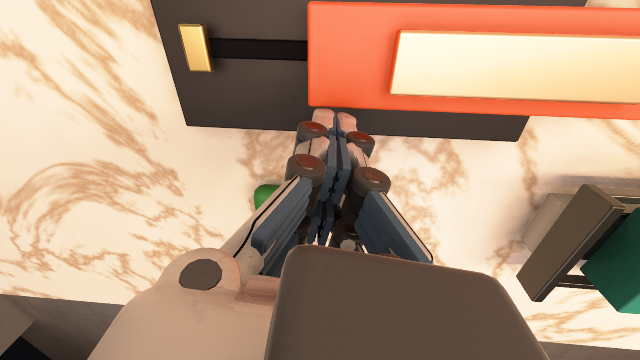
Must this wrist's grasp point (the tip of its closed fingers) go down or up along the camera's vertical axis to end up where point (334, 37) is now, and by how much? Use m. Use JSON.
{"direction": "up", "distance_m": 0.059}

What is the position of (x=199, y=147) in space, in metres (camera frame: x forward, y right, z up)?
(0.239, -0.112, 0.030)

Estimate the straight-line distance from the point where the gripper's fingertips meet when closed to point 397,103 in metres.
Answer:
0.051

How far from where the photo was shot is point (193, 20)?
0.541ft

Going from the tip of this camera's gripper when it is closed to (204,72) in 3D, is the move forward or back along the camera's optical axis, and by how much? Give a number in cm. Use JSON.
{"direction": "forward", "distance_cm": 2.1}

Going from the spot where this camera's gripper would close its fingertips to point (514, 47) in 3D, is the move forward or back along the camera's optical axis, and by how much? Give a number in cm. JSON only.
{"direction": "back", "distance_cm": 3.2}

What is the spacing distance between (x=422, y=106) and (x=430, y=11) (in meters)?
0.044

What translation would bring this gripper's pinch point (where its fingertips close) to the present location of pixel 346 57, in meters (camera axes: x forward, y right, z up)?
(-0.018, 0.010, 0.051)

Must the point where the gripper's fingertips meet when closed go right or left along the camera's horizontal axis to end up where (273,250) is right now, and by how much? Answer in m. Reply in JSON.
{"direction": "left", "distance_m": 0.017}

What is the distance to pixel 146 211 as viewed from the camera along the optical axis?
292 millimetres

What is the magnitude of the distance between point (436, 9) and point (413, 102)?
0.043 metres

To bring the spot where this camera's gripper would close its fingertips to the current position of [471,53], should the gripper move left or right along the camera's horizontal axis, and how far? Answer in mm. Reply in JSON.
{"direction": "right", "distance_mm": 67}

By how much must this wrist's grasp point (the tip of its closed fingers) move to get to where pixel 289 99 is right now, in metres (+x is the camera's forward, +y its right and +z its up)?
(0.040, -0.026, 0.048)

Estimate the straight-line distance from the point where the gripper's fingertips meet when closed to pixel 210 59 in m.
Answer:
0.102

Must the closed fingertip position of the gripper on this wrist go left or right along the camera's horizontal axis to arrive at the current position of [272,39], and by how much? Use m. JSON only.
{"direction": "left", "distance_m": 0.034}

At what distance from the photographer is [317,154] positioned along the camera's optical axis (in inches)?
4.14

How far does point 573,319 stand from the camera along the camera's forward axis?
34.4cm

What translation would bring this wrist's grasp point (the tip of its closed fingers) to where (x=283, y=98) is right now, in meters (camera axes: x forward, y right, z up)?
(0.040, -0.031, 0.048)

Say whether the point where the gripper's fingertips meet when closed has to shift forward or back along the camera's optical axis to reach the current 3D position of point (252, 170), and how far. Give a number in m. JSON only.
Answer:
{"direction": "forward", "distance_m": 0.099}

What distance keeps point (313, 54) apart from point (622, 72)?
0.145 m
